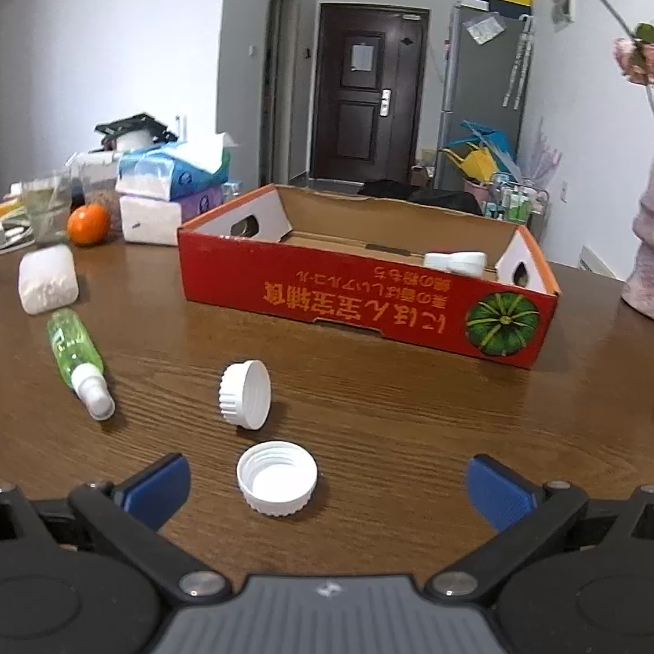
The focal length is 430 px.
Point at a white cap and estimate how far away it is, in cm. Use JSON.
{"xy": [276, 478], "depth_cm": 21.4}
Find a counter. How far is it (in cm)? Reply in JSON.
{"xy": [416, 418], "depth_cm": 28.2}
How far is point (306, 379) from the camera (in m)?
0.31
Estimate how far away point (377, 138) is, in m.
4.28
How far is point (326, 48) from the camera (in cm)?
381.9
